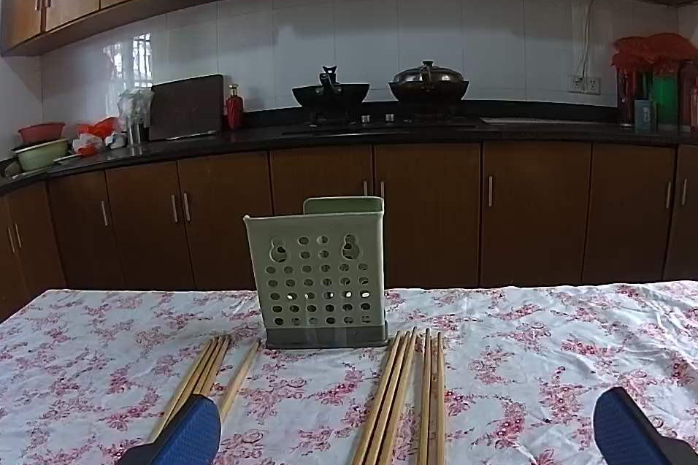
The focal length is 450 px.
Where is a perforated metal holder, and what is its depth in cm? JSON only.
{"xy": [317, 261], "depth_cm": 40.5}
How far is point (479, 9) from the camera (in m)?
1.77
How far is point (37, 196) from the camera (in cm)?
142.5
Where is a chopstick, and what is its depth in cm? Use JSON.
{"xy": [394, 347], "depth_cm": 42.7}
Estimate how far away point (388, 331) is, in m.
0.47
